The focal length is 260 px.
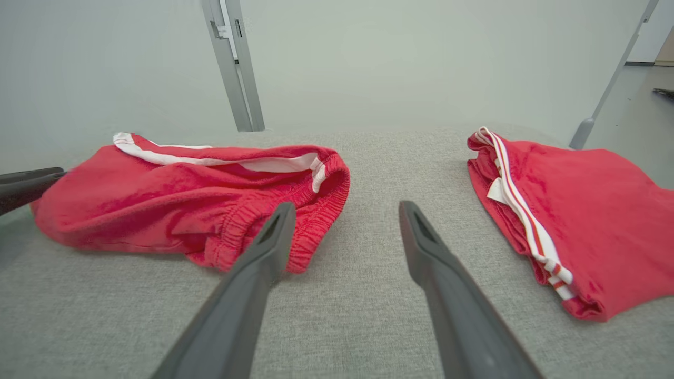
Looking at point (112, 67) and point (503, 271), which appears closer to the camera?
point (503, 271)

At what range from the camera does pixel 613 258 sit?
0.177 metres

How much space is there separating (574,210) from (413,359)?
0.186m

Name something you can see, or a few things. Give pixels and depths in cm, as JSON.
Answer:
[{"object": "garment", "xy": [174, 205], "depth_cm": 18.1}]

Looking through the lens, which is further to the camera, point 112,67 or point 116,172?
point 112,67

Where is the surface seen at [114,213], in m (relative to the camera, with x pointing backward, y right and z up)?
(-0.178, -0.155, -0.019)

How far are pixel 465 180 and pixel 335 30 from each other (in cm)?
49.0

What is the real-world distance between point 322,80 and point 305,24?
0.416 ft

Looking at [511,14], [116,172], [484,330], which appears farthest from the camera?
[511,14]

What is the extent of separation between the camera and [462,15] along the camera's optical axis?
58.1 cm

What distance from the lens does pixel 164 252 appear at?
0.196 m

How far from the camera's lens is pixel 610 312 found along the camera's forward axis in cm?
15.2

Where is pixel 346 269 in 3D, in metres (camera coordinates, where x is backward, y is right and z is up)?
(-0.193, 0.008, -0.061)

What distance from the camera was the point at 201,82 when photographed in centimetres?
64.3

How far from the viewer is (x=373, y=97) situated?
68.4cm

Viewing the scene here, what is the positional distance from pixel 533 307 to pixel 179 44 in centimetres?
77.2

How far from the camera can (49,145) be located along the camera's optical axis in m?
0.719

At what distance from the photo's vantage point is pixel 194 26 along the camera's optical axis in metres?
0.572
